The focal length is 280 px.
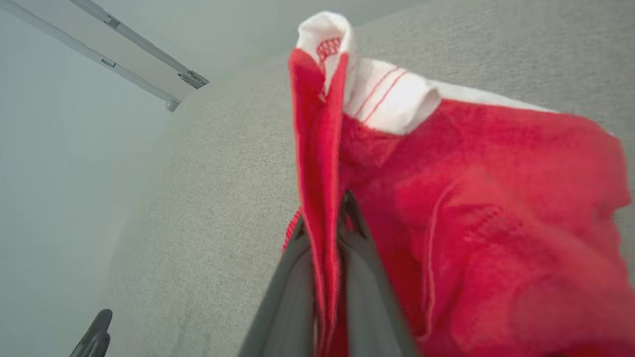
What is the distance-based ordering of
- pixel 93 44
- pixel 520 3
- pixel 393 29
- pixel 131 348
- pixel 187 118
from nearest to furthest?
pixel 520 3
pixel 393 29
pixel 131 348
pixel 187 118
pixel 93 44

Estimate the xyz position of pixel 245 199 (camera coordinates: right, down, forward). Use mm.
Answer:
(-75, 22, 289)

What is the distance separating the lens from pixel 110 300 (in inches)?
15.15

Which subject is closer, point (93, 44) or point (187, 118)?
point (187, 118)

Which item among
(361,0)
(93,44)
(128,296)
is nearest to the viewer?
(128,296)

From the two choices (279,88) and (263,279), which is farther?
(279,88)

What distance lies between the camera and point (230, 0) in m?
0.671

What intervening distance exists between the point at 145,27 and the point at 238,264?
37.32 inches

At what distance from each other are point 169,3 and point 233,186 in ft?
2.351

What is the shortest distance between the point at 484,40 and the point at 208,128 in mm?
345

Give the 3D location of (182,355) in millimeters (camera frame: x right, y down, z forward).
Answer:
(-131, 171, 268)

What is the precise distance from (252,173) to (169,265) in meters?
0.152

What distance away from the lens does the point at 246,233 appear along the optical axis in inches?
10.61

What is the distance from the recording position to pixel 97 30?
0.819 metres

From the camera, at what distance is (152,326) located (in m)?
0.309

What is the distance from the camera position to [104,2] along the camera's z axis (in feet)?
2.594

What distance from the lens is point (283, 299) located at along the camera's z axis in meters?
0.064

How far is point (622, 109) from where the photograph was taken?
5.82 inches

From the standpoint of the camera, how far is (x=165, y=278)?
32.2cm

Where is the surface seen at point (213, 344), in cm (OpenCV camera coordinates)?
(-9.2, 14.7, 24.7)

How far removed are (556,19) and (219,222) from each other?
34.2 cm

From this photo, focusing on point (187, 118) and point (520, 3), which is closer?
point (520, 3)

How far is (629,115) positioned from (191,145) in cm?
44.5
